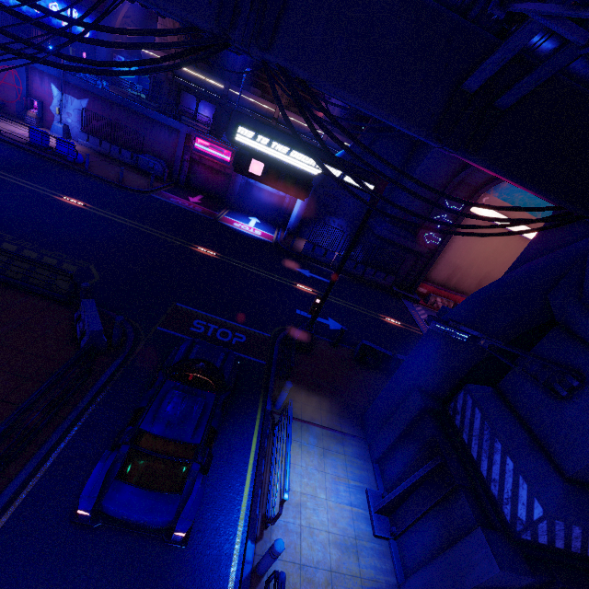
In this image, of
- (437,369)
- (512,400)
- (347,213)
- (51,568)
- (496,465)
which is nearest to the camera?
(51,568)

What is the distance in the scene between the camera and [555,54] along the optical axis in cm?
498

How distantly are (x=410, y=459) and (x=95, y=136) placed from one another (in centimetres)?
3113

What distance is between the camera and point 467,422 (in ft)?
23.2

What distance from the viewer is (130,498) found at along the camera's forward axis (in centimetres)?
504

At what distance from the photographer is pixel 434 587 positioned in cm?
569

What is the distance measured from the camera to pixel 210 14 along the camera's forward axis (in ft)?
18.9

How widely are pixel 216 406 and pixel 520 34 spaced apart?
29.8ft

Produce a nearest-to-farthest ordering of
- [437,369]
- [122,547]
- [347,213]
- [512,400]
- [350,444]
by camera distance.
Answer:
[122,547] < [512,400] < [437,369] < [350,444] < [347,213]

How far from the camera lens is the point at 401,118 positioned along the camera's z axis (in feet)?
21.2

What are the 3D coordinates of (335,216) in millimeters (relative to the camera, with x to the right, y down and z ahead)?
(3559, -6758, 25594)

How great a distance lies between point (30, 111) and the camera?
77.2 ft

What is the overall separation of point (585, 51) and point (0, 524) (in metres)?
11.3

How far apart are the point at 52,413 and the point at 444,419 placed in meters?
9.42

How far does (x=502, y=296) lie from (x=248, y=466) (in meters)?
7.76

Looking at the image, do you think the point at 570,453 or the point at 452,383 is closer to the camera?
the point at 570,453

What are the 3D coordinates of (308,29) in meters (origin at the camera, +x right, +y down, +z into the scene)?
(0.28, -5.23, 5.82)

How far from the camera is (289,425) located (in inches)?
292

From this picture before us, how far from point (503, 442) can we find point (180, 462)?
21.3 ft

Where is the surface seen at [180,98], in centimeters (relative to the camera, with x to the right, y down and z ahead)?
(-1108, -1915, 2870)

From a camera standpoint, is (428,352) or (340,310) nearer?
(428,352)

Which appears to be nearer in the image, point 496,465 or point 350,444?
point 496,465

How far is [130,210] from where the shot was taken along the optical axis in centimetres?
1802
